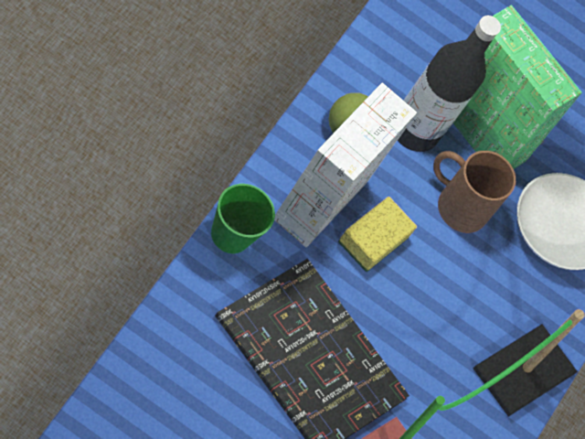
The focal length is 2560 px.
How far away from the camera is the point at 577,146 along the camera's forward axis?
12.391 feet

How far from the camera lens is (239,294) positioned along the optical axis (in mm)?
3500

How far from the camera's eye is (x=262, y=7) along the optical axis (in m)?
4.715

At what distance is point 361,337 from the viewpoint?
11.529ft

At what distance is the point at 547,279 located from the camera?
365.9 centimetres

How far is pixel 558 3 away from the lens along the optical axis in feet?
12.741

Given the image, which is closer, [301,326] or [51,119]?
[301,326]

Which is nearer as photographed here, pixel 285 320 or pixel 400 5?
pixel 285 320

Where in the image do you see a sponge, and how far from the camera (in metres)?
[377, 234], 3.564 metres

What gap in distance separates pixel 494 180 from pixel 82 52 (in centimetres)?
115.8

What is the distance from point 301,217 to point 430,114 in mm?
245

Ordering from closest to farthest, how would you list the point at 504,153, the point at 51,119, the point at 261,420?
the point at 261,420 → the point at 504,153 → the point at 51,119

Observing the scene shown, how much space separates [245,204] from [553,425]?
118.6 cm

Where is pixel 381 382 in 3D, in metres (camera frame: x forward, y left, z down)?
(3.493, -0.122, 0.223)

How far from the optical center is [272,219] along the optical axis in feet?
11.402

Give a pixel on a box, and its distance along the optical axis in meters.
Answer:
(516, 94), 3.574 meters

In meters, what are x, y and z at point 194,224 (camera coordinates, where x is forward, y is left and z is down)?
(4.473, 0.172, 0.009)

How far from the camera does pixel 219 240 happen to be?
137.74 inches

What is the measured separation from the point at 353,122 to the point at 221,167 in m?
1.135
